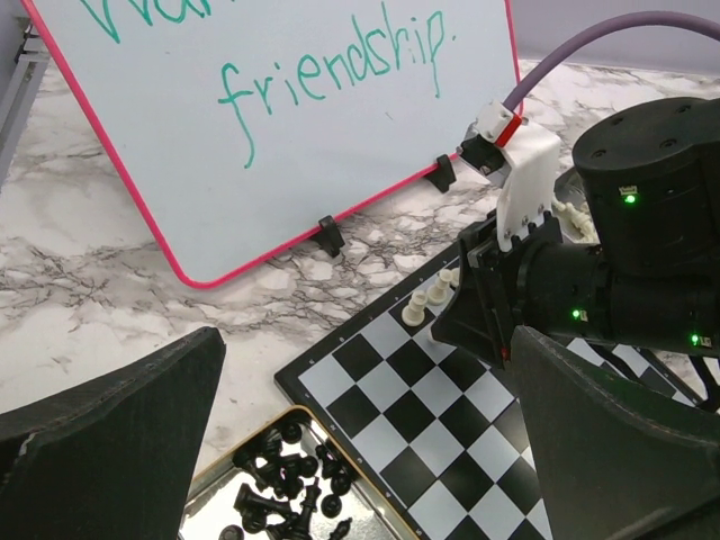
spatial distance pixel x=478, y=423 to pixel x=622, y=141 (centimeters): 25.7
pixel x=344, y=46 distance from viewpoint (centimeters): 42.5
distance pixel x=156, y=159 to pixel x=114, y=353 (centimeters): 15.9
estimated 3D distance, pixel x=344, y=46 to pixel x=642, y=282 (centimeters): 31.8
pixel x=156, y=159 z distance from camera (centimeters): 37.0
shallower of pixel x=114, y=353 and pixel x=622, y=141: pixel x=622, y=141
pixel x=642, y=282 distance from viewpoint (centimeters): 23.0
pixel x=478, y=423 camera depth (centimeters): 38.5
